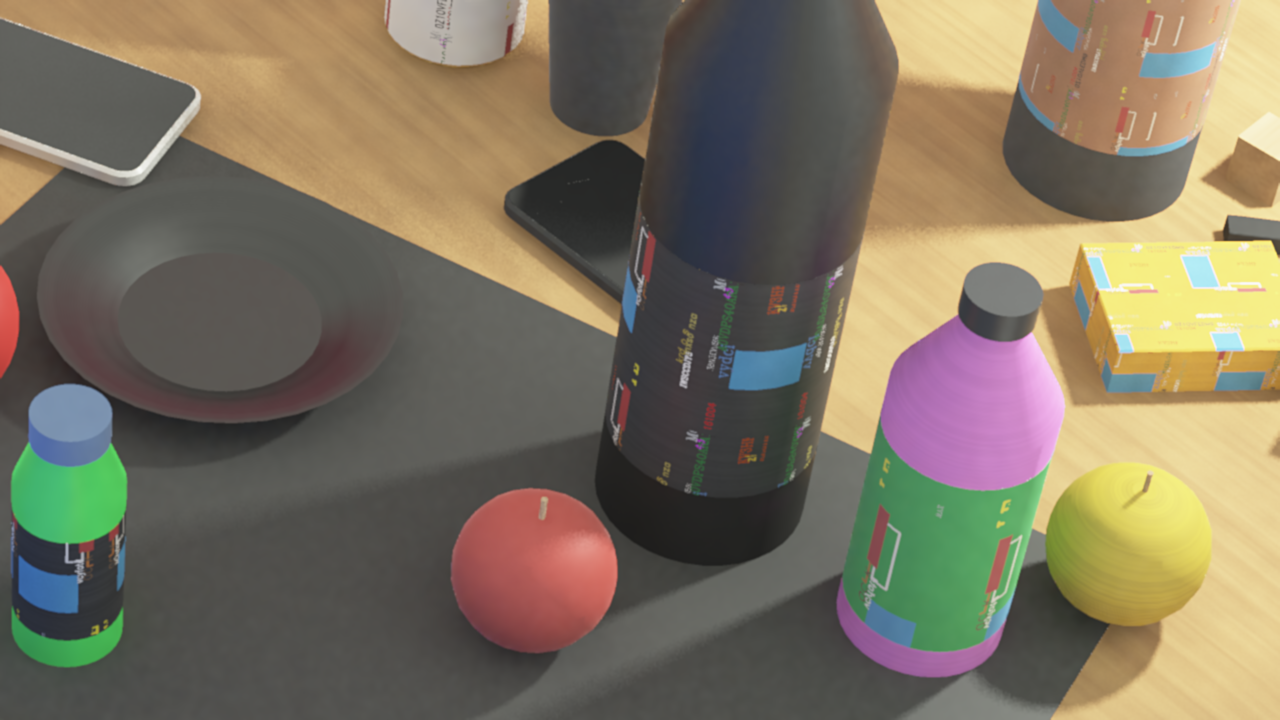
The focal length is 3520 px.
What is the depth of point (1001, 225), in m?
1.614
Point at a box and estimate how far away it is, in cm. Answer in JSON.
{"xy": [1181, 314], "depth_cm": 154.5}
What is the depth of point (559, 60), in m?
1.605
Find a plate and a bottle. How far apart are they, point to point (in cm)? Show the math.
Plate: at (220, 299), depth ≈ 150.8 cm
Bottle: at (953, 483), depth ≈ 133.0 cm
Difference across the image ≈ 30.6 cm
Depth difference = 150.8 − 133.0 = 17.8 cm
Straight-line distance = √(difference across the image² + depth difference²) = √(30.6² + 17.8²) = 35.4 cm
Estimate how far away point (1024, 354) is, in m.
1.316
